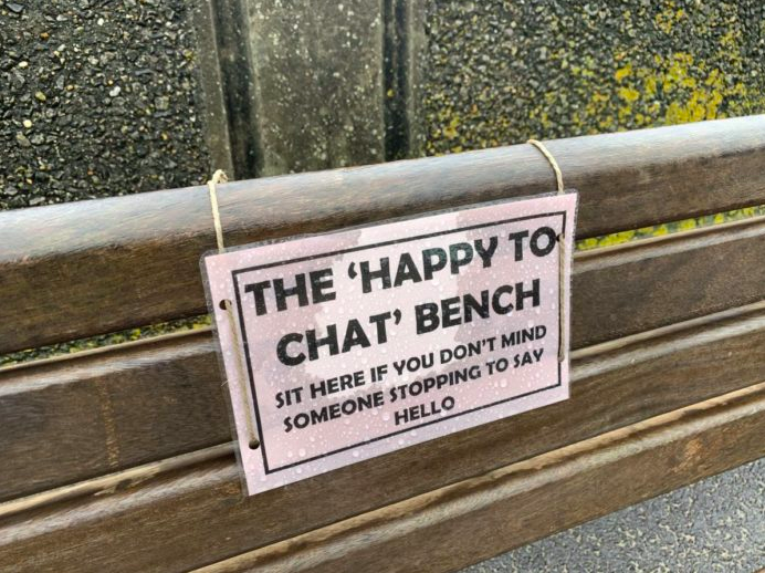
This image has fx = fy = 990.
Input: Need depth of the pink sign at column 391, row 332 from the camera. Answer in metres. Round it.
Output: Approx. 0.61 m.
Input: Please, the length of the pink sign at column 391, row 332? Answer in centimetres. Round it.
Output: Approx. 22 cm.
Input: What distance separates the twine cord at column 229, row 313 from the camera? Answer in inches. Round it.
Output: Approx. 22 in.
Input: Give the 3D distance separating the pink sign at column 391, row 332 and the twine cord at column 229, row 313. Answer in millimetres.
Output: Approx. 103 mm.
